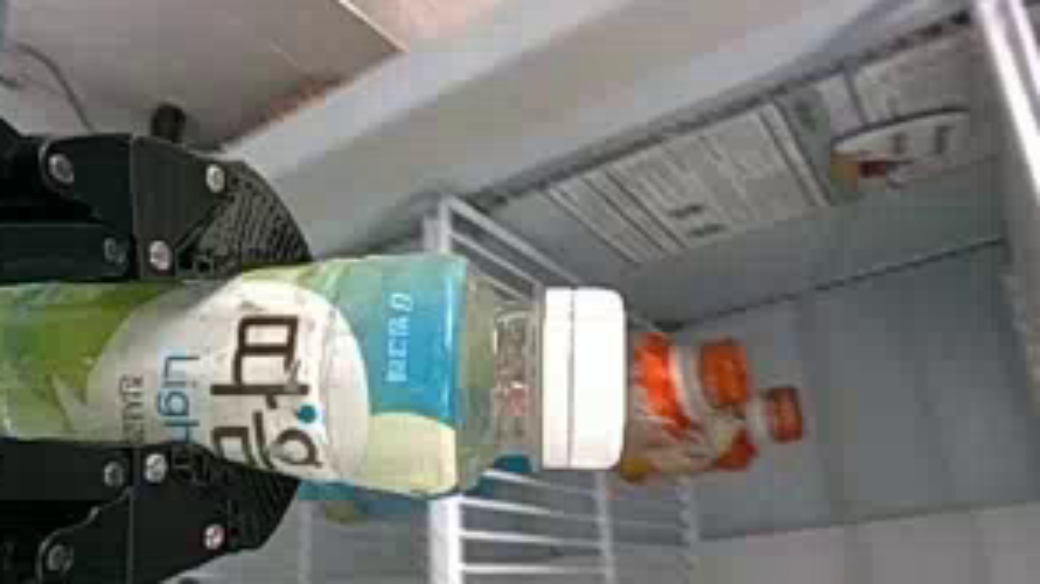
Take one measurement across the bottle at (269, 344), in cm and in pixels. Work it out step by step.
True size ≈ 3.9 cm
Edge pixels: (269, 271), (269, 466)
Size in the image = 466 − 271 = 195 px
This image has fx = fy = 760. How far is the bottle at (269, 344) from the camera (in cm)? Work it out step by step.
Distance from the camera = focal length × true size ÷ size in the image = 760 × 3.9 ÷ 195 = 15.2 cm
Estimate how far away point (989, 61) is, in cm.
28.7
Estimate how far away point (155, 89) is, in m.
1.417
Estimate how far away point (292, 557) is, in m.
0.654
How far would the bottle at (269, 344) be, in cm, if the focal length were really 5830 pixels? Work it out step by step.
Distance from the camera = focal length × true size ÷ size in the image = 5830 × 3.9 ÷ 195 = 116.6 cm
